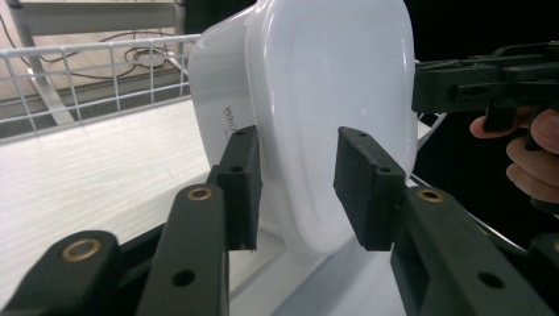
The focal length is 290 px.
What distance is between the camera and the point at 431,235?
0.06 meters

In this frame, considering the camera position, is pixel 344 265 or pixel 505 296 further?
pixel 344 265

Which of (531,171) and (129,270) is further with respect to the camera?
(531,171)

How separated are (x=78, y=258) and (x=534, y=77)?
219 millimetres

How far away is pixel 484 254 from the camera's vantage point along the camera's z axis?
57mm

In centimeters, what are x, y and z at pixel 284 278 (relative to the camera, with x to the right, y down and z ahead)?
(0.5, 14.4, 34.2)

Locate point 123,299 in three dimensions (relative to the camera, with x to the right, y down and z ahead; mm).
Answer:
(-33, 30, 60)

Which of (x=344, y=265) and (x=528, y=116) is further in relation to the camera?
(x=344, y=265)

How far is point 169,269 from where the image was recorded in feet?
0.17

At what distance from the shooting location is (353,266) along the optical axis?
395 millimetres

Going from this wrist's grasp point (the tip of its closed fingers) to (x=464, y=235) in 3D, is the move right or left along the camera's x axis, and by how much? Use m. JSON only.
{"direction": "right", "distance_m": 0.031}

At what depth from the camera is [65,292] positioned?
0.05 m

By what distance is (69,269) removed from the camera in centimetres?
5.3

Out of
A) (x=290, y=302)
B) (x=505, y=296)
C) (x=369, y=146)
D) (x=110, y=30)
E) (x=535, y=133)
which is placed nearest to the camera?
(x=505, y=296)

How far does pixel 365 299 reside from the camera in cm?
36.5

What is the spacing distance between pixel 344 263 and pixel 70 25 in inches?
62.33

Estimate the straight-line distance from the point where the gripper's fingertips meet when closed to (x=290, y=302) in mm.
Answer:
283

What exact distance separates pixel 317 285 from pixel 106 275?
34.6cm

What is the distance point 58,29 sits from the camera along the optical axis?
4.238 ft

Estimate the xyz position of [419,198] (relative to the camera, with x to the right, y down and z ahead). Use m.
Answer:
(0.037, 0.011, 0.075)

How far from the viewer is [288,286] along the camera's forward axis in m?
0.34

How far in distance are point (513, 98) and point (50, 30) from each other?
5.583ft

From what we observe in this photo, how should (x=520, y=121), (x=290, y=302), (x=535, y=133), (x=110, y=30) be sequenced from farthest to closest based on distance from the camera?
1. (x=110, y=30)
2. (x=290, y=302)
3. (x=520, y=121)
4. (x=535, y=133)

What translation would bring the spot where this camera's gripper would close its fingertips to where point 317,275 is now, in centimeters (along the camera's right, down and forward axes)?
(3.9, 15.1, 25.9)

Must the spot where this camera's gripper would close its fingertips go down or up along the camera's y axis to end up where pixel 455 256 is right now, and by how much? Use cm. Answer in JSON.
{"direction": "down", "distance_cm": 1.8}

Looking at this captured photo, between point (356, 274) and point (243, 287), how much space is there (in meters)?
0.16

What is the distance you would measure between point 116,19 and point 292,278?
1541 millimetres
